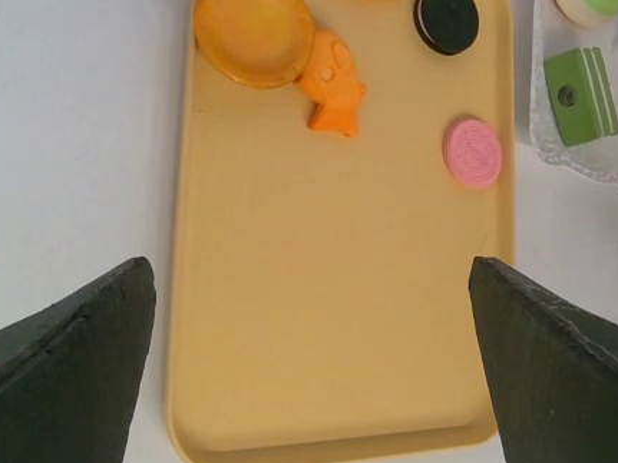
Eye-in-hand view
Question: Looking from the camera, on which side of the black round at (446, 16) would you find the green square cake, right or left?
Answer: right

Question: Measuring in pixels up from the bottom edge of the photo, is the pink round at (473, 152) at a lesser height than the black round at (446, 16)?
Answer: yes

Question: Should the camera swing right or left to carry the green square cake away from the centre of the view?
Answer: left

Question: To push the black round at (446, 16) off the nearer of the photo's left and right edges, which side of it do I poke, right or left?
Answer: left

